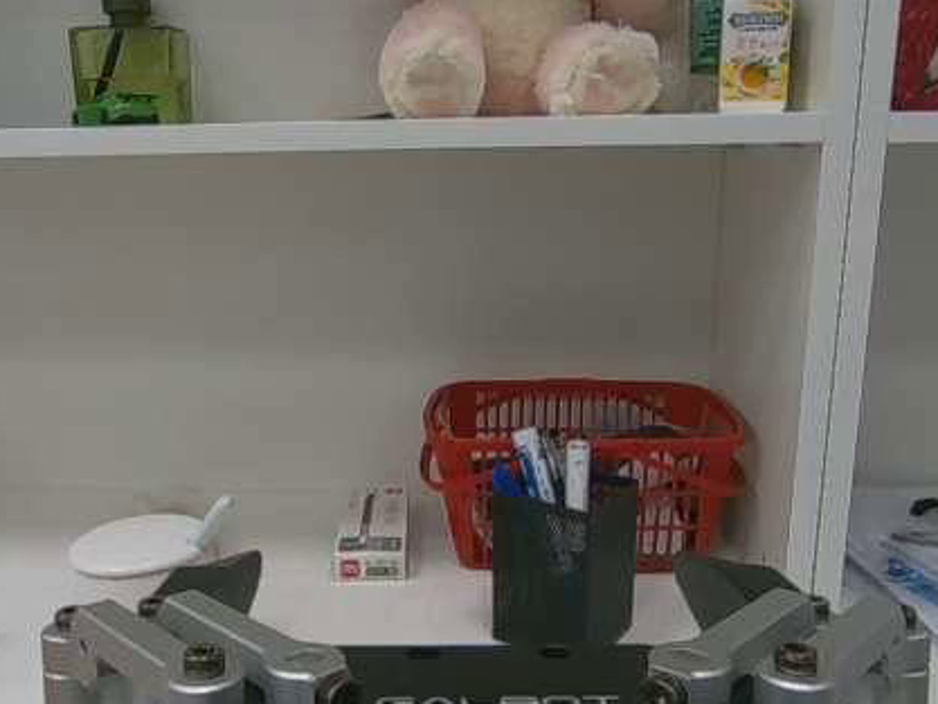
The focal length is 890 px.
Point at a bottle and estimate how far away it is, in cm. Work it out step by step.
Pixel: (129, 61)
Endpoints: (73, 59), (190, 56)
Size in pixels = √((190 − 73)² + (59 − 56)²) = 117 px
Physical size ≈ 10.0 cm
Distance = focal length × physical size / size in pixels = 890 × 10.0 / 117 = 76.1 cm
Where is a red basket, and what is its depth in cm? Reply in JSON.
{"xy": [687, 471], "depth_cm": 66.6}
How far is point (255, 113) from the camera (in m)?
0.795
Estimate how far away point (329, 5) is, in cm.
76.7
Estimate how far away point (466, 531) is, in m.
0.698
